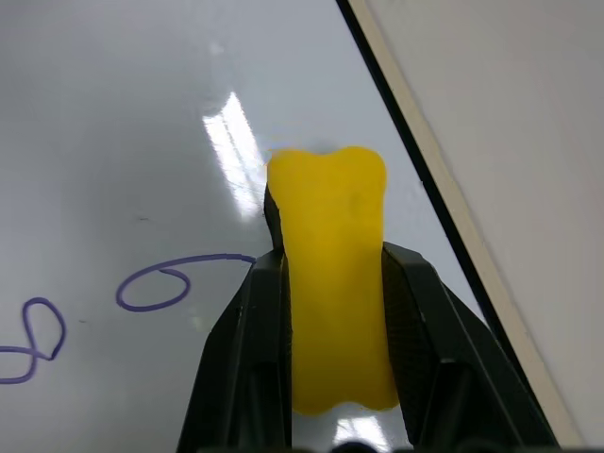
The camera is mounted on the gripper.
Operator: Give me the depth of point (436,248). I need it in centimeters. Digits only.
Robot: 11.4
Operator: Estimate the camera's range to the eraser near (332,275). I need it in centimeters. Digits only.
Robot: 9.1
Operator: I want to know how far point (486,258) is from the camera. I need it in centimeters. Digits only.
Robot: 11.8
